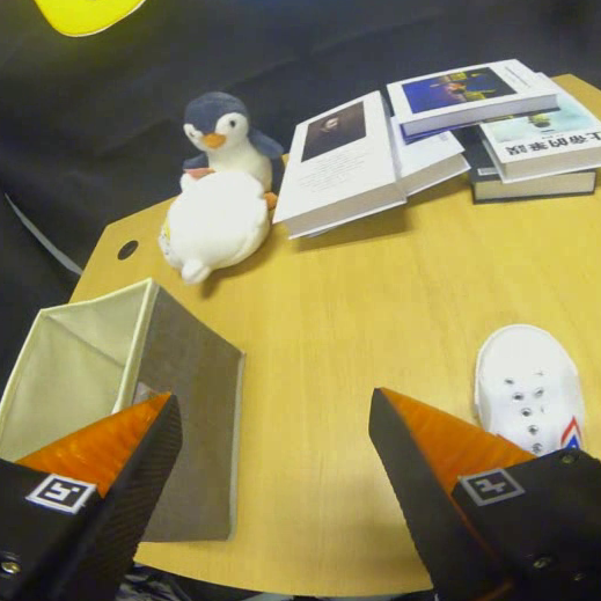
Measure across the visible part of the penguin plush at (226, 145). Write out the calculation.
Actual span: about 15.5 cm
Edge pixels: (186, 136), (281, 158)
Span in pixels = sqrt((281 - 186)^2 + (158 - 136)^2) = 98 px
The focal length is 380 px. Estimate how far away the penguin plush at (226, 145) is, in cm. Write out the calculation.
Depth = focal length * actual span / span in pixels = 380 * 15.5 / 98 = 60.1 cm
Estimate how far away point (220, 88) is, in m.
0.724
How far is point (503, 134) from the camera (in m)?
0.399
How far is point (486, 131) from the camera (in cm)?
42.1
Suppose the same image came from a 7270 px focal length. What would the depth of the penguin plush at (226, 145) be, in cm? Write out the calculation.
Depth = focal length * actual span / span in pixels = 7270 * 15.5 / 98 = 1149.8 cm
